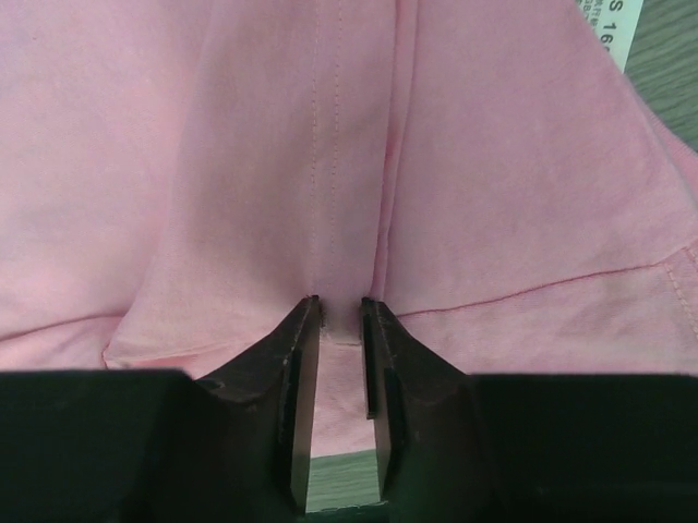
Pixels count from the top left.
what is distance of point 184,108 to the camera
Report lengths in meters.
The camera is 0.138 meters from point 184,108.

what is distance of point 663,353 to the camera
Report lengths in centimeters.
14.3 centimeters from the camera.

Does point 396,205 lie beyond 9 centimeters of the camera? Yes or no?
Yes.

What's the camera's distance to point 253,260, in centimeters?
The depth is 15.0 centimeters.

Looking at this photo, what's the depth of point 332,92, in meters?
Maybe 0.123 meters.

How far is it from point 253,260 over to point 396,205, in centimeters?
Looks like 5.3 centimeters.

